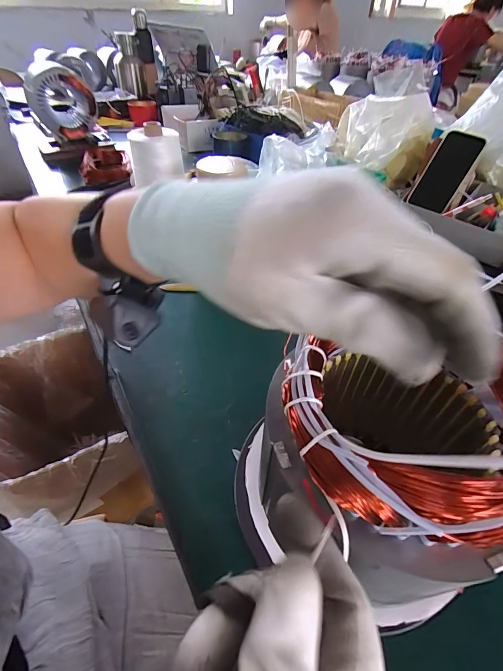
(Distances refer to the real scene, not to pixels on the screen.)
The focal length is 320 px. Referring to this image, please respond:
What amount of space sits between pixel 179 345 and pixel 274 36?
2.156 metres

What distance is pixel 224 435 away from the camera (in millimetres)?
340

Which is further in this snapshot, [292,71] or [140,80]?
[140,80]

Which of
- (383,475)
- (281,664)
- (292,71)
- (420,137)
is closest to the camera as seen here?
(281,664)

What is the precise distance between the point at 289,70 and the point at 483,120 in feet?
2.342

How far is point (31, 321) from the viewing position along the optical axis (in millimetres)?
1561

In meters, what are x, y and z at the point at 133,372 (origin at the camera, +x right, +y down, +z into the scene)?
(-0.145, 0.045, 0.393)

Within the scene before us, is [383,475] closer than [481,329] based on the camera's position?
No

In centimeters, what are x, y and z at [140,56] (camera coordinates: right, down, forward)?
(-44.1, -111.1, 127.5)

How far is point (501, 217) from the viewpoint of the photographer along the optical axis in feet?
1.845

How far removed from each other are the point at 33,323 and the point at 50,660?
62.85 inches

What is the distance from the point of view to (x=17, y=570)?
0.279 metres

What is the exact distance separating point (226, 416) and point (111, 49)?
1944 mm

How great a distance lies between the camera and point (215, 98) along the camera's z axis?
125.6 centimetres

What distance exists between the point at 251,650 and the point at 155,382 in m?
0.305

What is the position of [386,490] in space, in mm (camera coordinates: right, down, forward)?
(56, 65, 134)

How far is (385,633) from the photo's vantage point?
0.738ft

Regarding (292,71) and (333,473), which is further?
(292,71)

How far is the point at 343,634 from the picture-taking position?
118 millimetres

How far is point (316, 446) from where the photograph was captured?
152 mm

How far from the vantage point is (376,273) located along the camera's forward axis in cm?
11.6

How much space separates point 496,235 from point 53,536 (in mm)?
818

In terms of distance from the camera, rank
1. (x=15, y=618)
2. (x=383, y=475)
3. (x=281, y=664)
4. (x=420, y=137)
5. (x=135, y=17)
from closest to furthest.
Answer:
(x=281, y=664) → (x=383, y=475) → (x=15, y=618) → (x=420, y=137) → (x=135, y=17)
